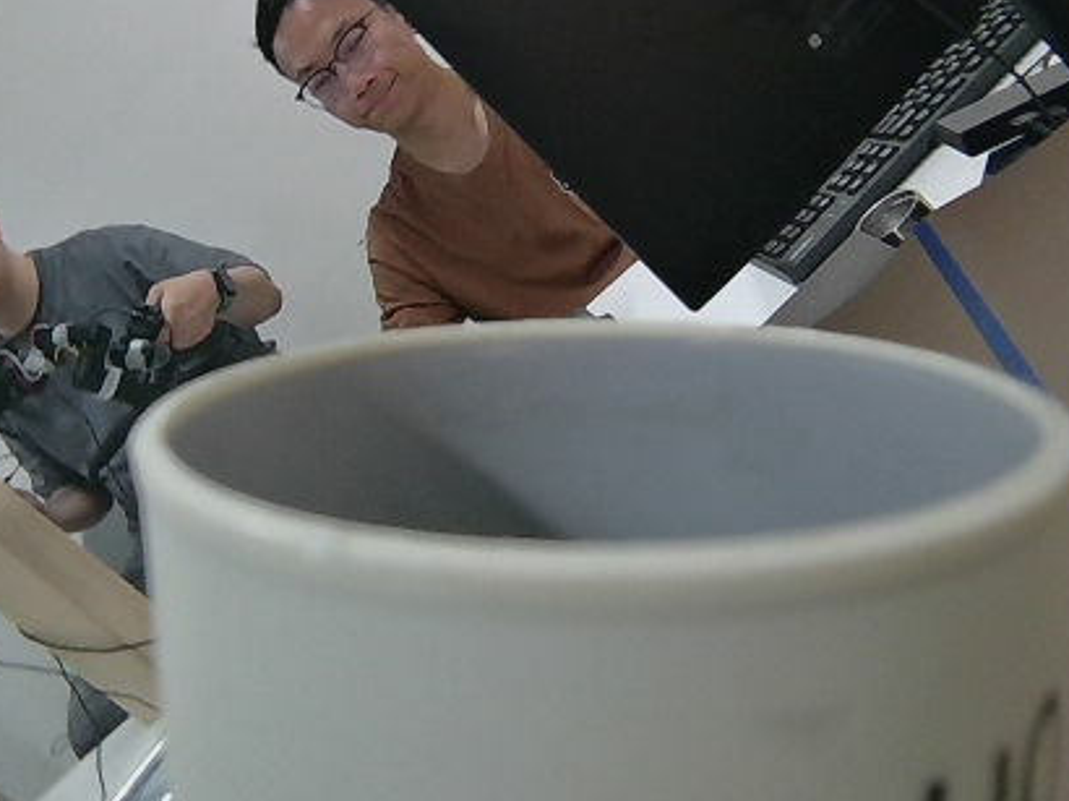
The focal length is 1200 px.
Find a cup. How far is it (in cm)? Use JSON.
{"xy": [530, 601], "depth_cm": 7.7}
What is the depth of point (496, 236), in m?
1.664
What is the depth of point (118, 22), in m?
2.650
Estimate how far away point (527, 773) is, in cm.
7.9
